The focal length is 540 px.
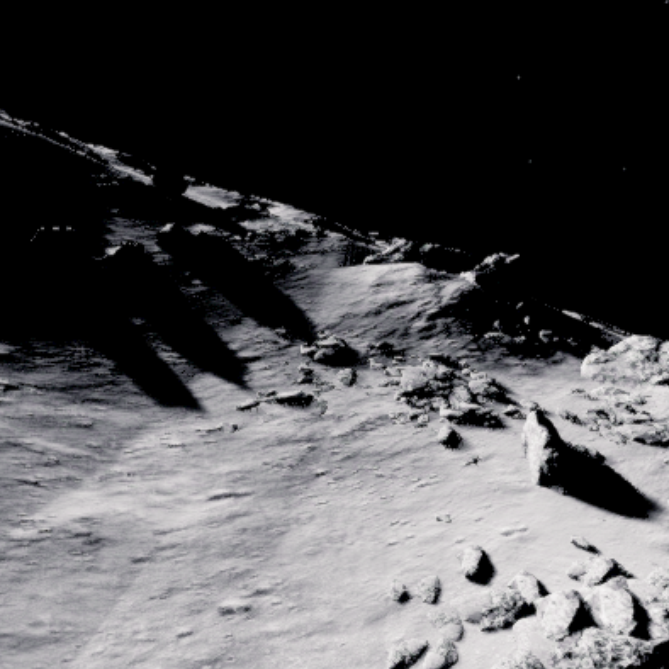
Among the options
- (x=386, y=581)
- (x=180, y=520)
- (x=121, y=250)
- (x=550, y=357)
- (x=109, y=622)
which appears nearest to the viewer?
(x=109, y=622)

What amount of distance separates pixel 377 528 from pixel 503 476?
5335 mm

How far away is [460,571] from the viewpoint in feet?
49.1

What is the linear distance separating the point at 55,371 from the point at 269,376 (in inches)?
375

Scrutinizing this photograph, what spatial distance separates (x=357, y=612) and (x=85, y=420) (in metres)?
14.2

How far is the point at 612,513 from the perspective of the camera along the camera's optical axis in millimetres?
16532

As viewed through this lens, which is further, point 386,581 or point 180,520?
point 180,520

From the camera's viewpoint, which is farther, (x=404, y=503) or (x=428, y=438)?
(x=428, y=438)

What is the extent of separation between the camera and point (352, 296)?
125ft

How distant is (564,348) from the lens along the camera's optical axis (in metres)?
32.3

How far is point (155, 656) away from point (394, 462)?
36.6 ft

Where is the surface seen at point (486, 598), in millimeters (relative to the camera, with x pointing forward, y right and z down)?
(13514, 3882, 6615)

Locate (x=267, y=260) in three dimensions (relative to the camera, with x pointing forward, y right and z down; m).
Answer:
(43.53, -4.98, -5.84)

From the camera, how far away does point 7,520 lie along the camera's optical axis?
16291mm

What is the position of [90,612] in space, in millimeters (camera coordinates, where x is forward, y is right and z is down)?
(13609, -5477, 6377)

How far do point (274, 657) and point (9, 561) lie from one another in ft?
23.6

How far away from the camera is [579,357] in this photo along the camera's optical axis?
31.6 meters

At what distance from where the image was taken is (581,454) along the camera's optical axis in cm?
1947

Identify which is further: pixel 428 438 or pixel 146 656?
pixel 428 438

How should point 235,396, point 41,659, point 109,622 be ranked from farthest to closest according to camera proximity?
point 235,396, point 109,622, point 41,659

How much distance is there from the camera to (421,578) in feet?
49.0

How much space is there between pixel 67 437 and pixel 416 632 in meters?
14.9

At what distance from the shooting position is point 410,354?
31.3 metres
